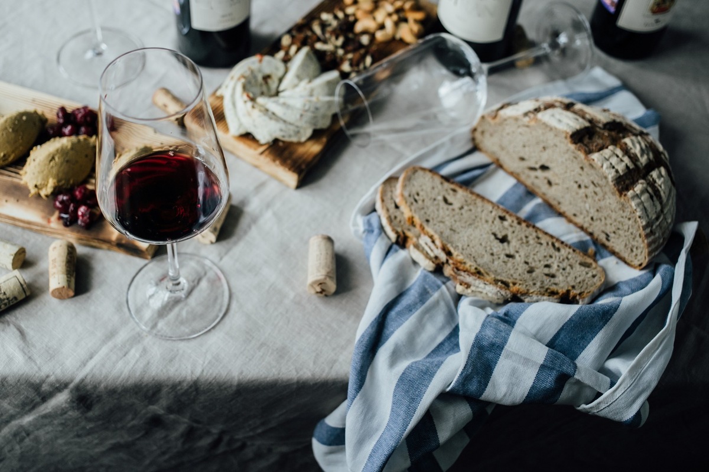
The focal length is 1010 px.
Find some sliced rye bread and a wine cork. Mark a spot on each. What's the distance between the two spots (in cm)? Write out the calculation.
Sliced rye bread: pixel (494, 244), depth: about 77.3 cm
Wine cork: pixel (321, 266), depth: about 75.3 cm
Offset across the image: about 13.3 cm
Depth offset = 77.3 - 75.3 = 2.0 cm
Straight-line distance = sqrt(offset across the image^2 + depth offset^2) = sqrt(13.3^2 + 2.0^2) = 13.4 cm
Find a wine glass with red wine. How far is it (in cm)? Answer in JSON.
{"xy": [162, 186], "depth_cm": 64.4}
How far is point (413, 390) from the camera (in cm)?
69.3
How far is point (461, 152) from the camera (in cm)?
85.7
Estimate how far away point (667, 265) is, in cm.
76.4
